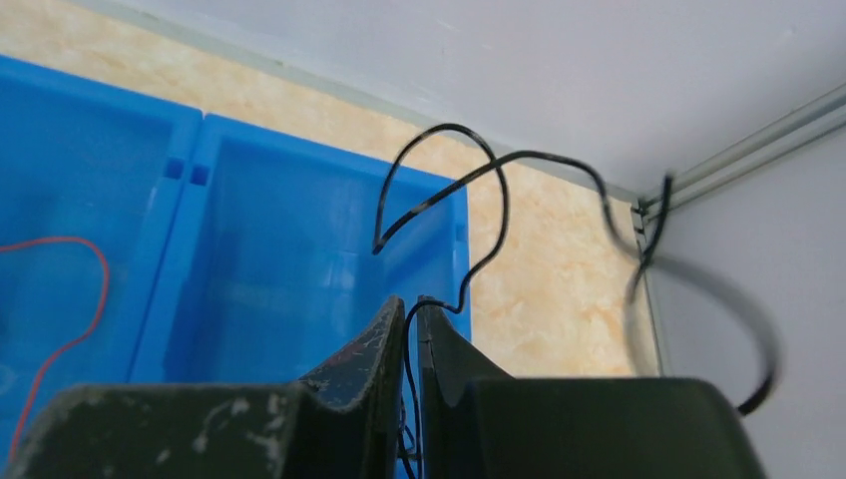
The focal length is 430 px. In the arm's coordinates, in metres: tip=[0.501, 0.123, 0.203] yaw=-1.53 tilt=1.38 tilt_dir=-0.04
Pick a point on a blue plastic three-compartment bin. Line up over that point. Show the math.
Blue plastic three-compartment bin: pixel (101, 182)
Going straight down, the gripper lands at: (307, 385)
Offset right in the image ≈ -0.140 m
Offset up in the image ≈ 0.094 m
Image right, in the arm's axes = (cos(yaw), sin(yaw)) = (cos(-1.53), sin(-1.53)) = (0.041, -0.999)
Image up, in the arm's axes = (-sin(yaw), cos(yaw)) = (0.999, 0.041)
Move = offset right × image right + offset up × image up = -0.140 × (0.041, -0.999) + 0.094 × (0.999, 0.041) = (0.088, 0.144) m
Goal = tip + move = (0.501, 0.123) + (0.088, 0.144) = (0.589, 0.267) m
Length of the move = √(0.088² + 0.144²) = 0.169 m
Already lined up (within 0.02 m)? 0.169 ≥ 0.02, so no
